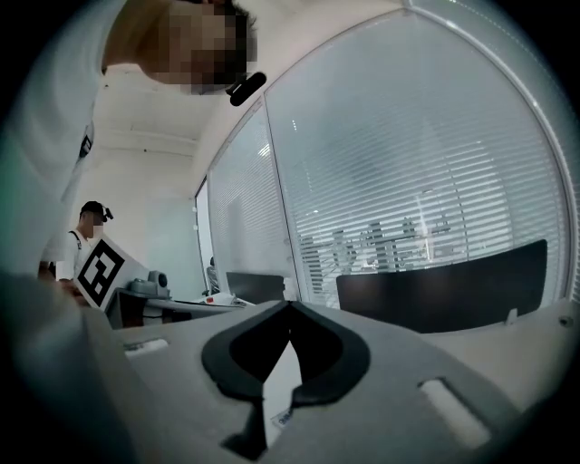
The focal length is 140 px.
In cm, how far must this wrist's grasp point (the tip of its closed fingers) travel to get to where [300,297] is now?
63.2

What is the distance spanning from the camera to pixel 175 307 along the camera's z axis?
98 mm

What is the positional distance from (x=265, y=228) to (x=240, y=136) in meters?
0.890

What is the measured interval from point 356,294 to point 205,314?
0.493 m

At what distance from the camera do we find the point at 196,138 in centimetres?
203.1

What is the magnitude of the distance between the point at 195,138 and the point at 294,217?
287.1 centimetres

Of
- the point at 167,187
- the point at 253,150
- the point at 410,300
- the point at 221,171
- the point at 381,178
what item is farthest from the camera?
the point at 167,187

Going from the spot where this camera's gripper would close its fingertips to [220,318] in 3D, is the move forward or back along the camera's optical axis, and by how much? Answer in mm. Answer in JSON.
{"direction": "back", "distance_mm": 37}

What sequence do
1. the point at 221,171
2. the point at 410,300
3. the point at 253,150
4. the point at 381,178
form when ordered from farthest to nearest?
the point at 221,171
the point at 253,150
the point at 381,178
the point at 410,300

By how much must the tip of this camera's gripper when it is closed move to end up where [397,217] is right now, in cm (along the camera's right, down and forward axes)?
(36.0, -9.9, 27.6)

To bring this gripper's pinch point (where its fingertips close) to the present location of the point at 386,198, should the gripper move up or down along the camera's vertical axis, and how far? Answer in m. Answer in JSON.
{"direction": "up", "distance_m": 0.163}

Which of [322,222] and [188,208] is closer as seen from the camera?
[322,222]

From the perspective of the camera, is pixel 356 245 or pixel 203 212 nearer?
pixel 356 245

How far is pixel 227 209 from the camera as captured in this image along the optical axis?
3.905 feet

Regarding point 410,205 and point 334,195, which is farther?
point 334,195

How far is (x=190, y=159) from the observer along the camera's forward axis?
7.425 ft

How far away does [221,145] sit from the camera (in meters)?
1.241

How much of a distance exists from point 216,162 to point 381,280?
5.985 feet

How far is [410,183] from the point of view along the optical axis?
34.3cm

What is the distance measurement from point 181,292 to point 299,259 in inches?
95.02

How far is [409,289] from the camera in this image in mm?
328

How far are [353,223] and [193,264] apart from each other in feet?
8.421

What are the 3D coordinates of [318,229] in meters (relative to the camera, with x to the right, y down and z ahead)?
(0.124, -0.006, 0.591)

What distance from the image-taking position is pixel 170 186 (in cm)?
199.1

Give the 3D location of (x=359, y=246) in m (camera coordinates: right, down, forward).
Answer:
(0.256, 0.059, 0.475)

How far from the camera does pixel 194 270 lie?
2.057 metres

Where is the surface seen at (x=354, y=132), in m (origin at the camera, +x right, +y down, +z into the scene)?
(0.256, -0.392, 0.446)
